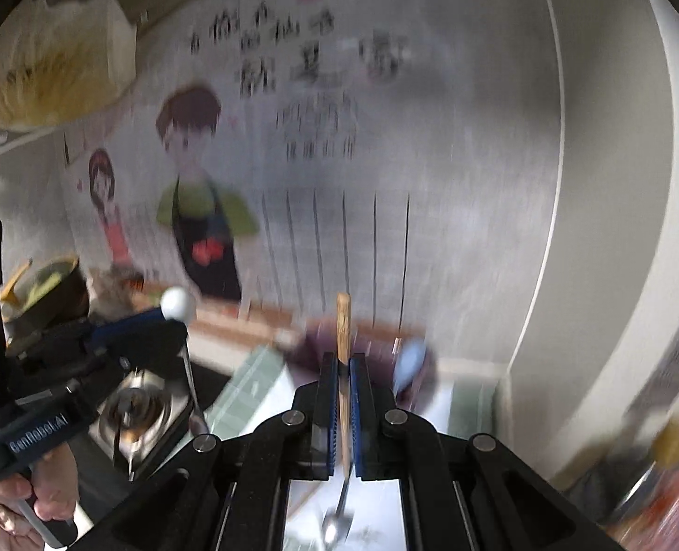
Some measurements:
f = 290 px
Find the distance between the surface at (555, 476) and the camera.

It's roughly 20.0 cm from the lens.

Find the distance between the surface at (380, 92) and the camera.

It's roughly 27.5 cm from the lens.

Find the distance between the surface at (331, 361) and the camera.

It's roughly 11.0 cm from the lens.

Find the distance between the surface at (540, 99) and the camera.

It's roughly 21.1 cm from the lens.

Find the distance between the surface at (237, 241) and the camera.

It's roughly 45.1 cm from the lens.

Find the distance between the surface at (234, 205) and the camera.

It's roughly 41.8 cm from the lens.

